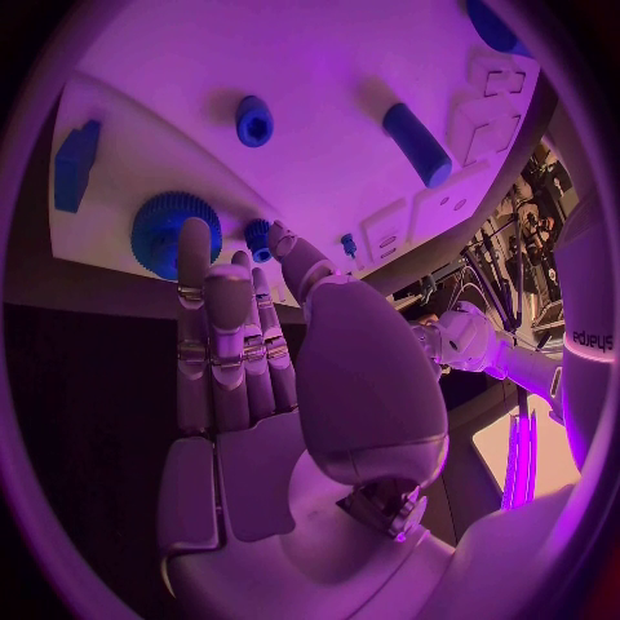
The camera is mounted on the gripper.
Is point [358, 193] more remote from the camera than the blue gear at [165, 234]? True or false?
True
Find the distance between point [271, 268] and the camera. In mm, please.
184 millimetres
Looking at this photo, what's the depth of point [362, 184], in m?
0.120 metres
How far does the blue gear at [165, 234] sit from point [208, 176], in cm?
3.8 centimetres
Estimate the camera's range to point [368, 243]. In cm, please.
20.4 centimetres
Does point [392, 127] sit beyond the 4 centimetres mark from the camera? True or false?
True
